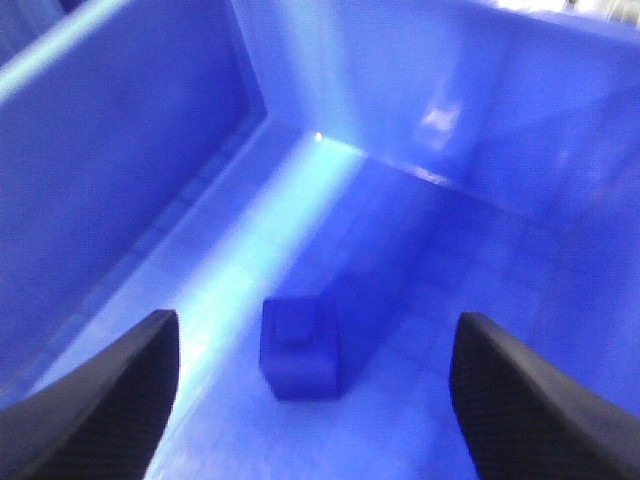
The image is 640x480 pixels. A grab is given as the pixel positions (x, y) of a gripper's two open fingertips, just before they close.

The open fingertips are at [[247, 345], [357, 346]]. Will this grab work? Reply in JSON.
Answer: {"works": true}

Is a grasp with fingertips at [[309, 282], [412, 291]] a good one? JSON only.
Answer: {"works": false, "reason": "misses"}

